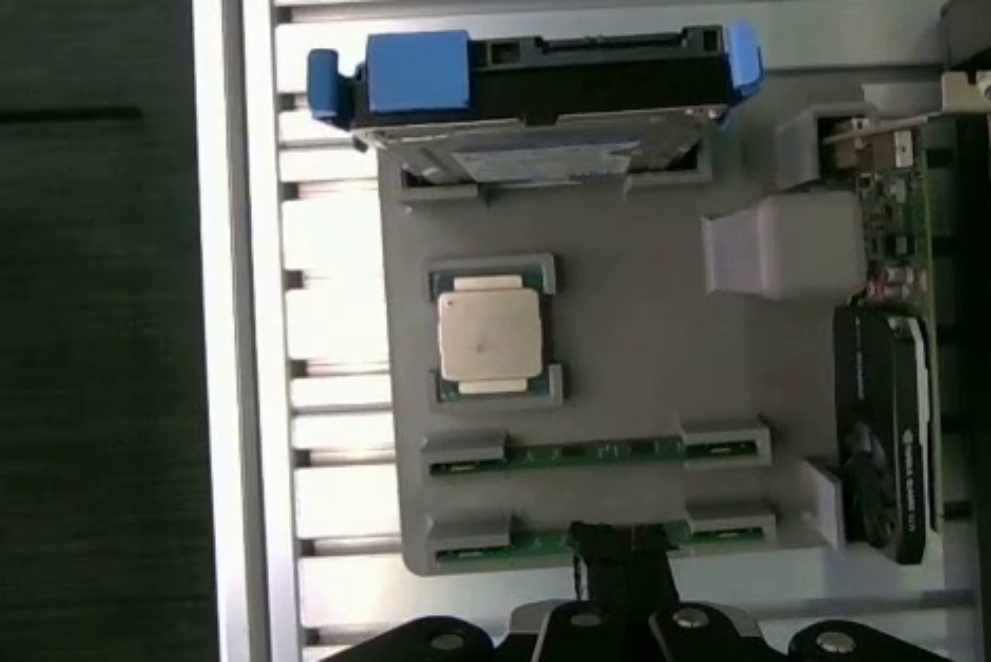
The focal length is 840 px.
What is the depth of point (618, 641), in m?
0.099
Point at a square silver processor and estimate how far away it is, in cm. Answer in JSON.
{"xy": [489, 324], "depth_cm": 35.1}
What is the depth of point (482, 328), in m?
0.351
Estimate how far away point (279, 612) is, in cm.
36.9
